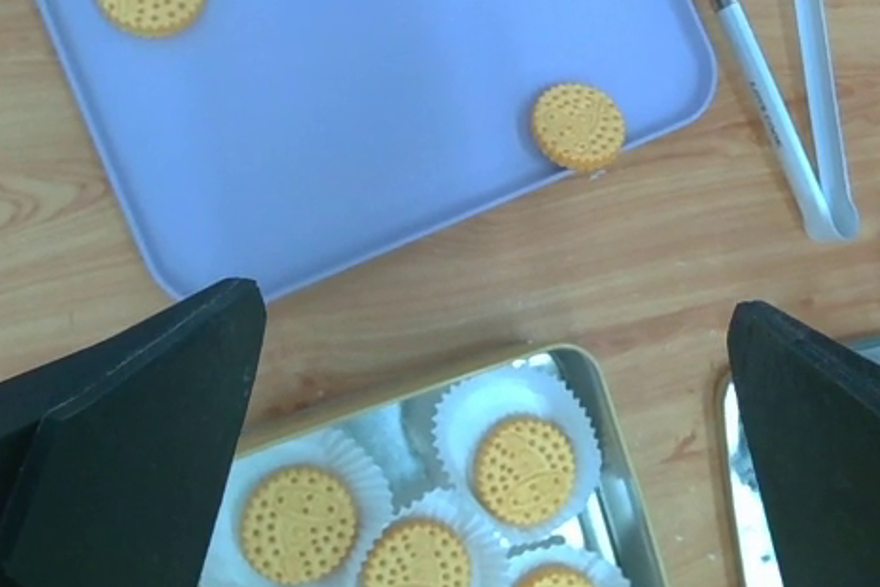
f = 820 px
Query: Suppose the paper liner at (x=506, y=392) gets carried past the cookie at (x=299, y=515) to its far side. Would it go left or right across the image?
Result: left
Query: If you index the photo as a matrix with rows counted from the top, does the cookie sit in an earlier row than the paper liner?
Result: no
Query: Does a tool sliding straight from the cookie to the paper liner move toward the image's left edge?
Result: no
